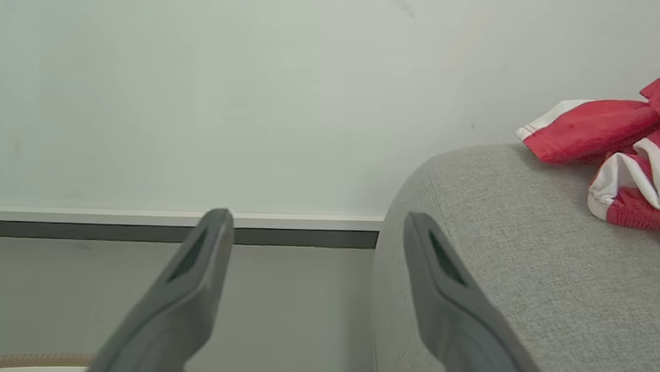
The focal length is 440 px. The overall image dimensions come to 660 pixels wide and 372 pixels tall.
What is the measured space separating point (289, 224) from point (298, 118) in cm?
19.9

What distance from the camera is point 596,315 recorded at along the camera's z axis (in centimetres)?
25.1

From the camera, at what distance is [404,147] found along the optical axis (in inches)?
28.15

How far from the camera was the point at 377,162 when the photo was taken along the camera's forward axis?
731 mm

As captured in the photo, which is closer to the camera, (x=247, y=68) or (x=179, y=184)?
(x=247, y=68)

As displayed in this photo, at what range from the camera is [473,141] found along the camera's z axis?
0.71 metres

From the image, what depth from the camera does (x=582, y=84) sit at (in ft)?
2.15

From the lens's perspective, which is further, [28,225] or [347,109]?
[28,225]

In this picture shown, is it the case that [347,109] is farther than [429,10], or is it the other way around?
[347,109]

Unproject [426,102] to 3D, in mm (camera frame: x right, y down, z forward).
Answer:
(147, -128, 675)

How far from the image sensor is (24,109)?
0.69 metres

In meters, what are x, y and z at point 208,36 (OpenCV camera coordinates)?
(-0.175, -0.215, 0.628)

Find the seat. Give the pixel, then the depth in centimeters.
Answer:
(555,339), 24.6 centimeters

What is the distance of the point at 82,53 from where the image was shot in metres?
0.64

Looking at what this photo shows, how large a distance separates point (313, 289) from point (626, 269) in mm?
527

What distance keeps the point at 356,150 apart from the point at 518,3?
0.31 meters

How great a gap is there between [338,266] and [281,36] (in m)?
0.40

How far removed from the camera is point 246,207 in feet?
2.57
